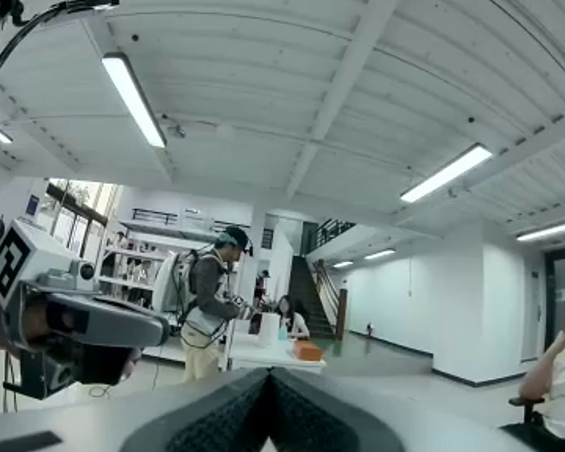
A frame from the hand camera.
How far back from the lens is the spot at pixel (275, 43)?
1.593 meters.
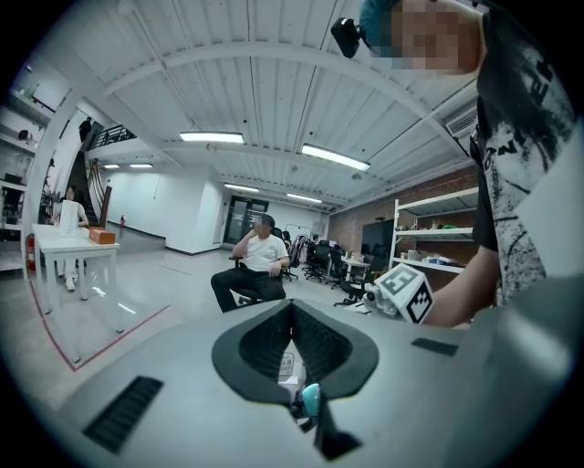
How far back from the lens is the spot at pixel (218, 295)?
1.286 meters.
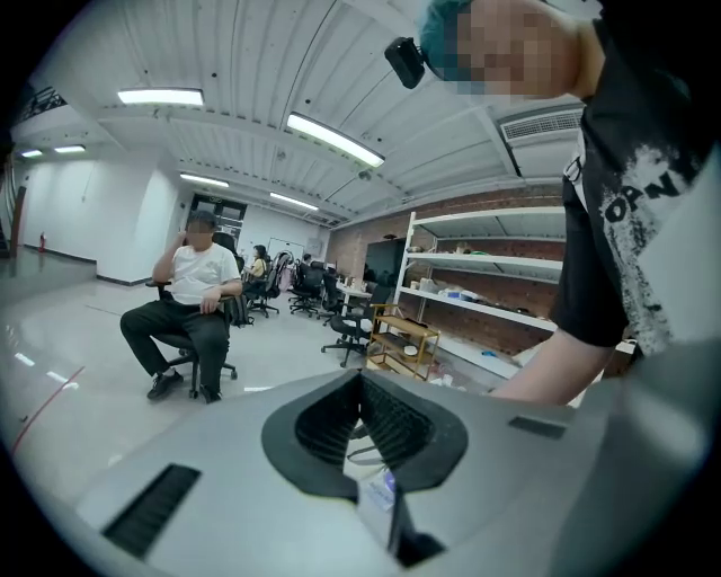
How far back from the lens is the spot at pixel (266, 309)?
3.238 meters.
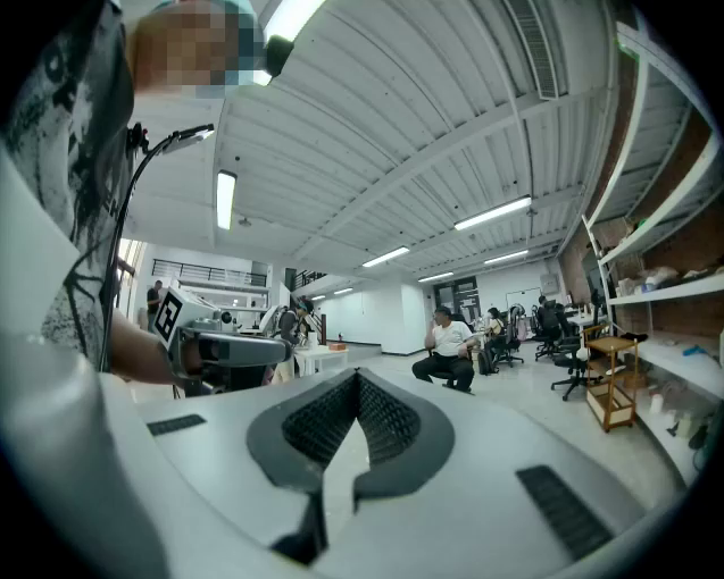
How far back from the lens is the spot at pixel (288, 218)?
2.716 meters.
